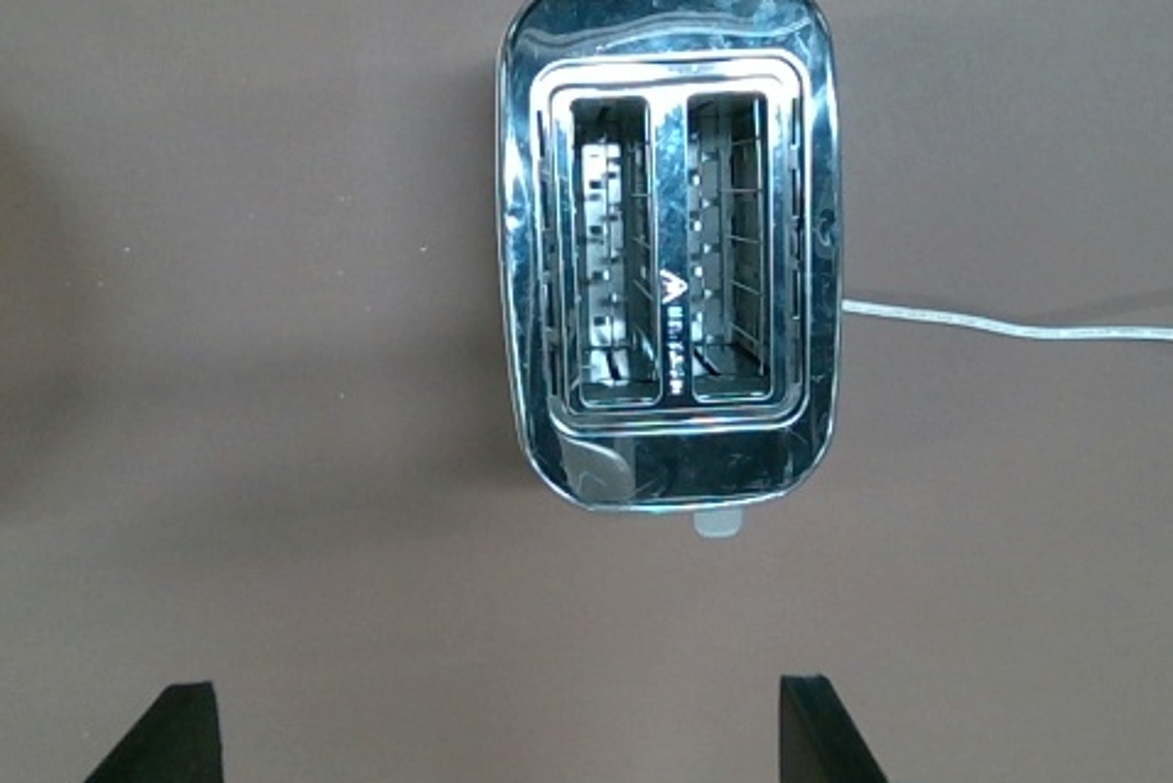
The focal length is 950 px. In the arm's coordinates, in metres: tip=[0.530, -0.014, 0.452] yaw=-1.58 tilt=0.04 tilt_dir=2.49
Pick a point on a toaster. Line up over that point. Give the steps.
Toaster: pixel (673, 268)
Spot straight below the gripper: (548, 388)
Gap right in the image: about 0.057 m
Gap up in the image: about 0.056 m
Image right, in the arm's axes = (cos(yaw), sin(yaw)) = (cos(-1.58), sin(-1.58)) = (-0.009, -1.000)
Image up, in the arm's axes = (-sin(yaw), cos(yaw)) = (1.000, -0.009)
Move = gap right * image right + gap up * image up = 0.057 * (-0.009, -1.000) + 0.056 * (1.000, -0.009) = (0.055, -0.058) m
Goal = tip + move = (0.530, -0.014) + (0.055, -0.058) = (0.585, -0.072) m
Distance to move = sqrt(0.055^2 + (-0.058)^2) = 0.080 m
Already lined up (within 0.02 m)? 0.080 >= 0.02, so no
